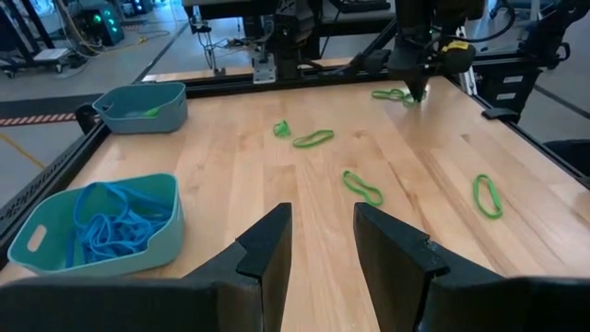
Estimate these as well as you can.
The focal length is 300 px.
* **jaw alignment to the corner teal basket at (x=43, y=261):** 27.7 cm left, then 14.2 cm down
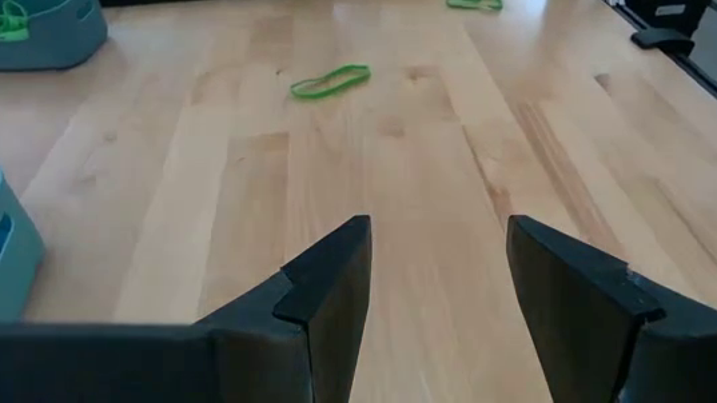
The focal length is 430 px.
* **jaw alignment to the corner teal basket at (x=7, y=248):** 22.3 cm left, then 6.5 cm down
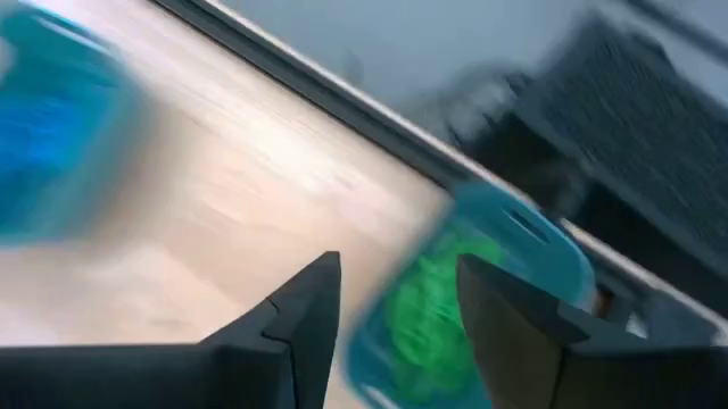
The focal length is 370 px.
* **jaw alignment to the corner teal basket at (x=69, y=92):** 19.9 cm left, then 4.2 cm up
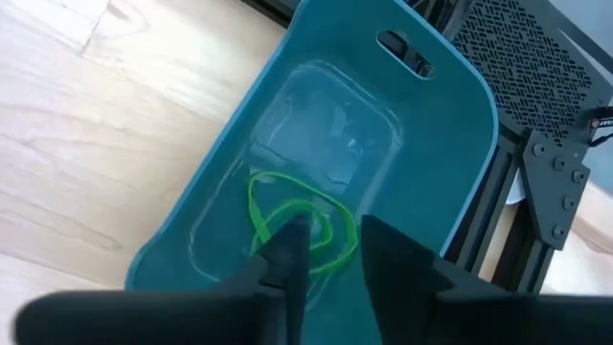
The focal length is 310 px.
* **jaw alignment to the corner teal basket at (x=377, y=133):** 2.9 cm right, then 1.4 cm up
